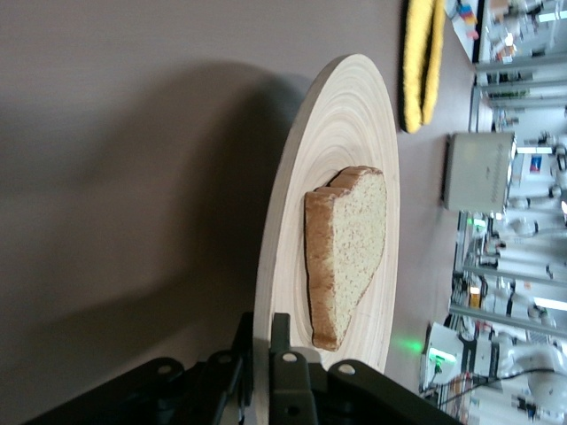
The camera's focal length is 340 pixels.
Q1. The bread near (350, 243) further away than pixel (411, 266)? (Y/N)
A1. N

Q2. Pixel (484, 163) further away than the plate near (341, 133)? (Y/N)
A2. Y

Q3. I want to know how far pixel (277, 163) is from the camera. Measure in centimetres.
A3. About 26.9 cm

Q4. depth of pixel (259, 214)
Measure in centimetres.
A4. About 25.5 cm

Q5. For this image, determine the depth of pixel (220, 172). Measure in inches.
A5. About 8.5 in

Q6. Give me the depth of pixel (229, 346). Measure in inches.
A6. About 9.5 in

